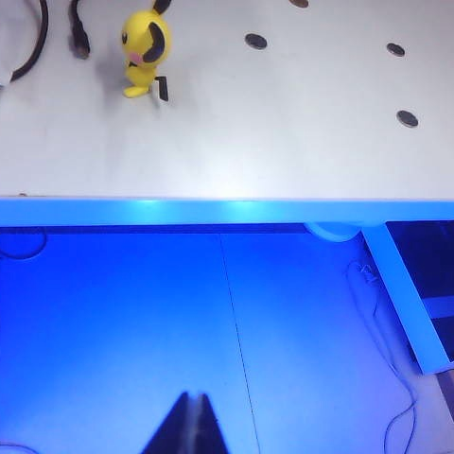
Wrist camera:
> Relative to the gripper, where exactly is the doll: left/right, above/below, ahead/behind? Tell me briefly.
46 millimetres to the left, 52 millimetres up and 208 millimetres forward, gripper frame.
